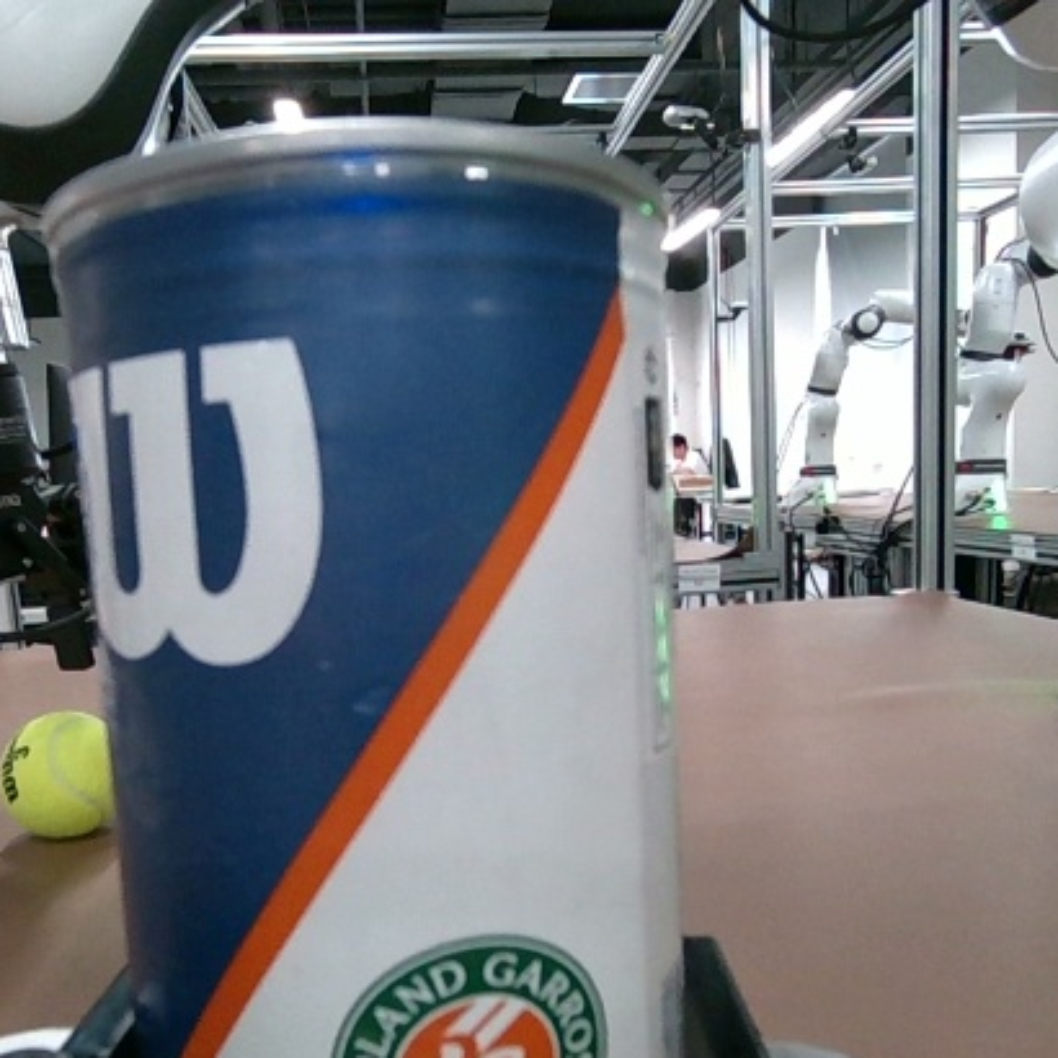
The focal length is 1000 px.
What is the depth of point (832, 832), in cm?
49.1
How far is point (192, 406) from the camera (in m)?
0.091
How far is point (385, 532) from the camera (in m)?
0.091
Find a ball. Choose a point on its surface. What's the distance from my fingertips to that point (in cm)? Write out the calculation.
Where the fingertips would meet: pixel (435, 1008), depth ≈ 16.4 cm
Ball: pixel (58, 759), depth ≈ 52.6 cm
Ahead = object depth - fingertip depth = 52.6 - 16.4 = 36.2 cm
Right of the fingertips ≈ -22.2 cm
Down from the fingertips ≈ 0.6 cm
Total distance = √(ahead² + right² + down²) = √(36.2² + (-22.2)² + 0.6²) = 42.5 cm
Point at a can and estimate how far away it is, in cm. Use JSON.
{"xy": [367, 341], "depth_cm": 8.8}
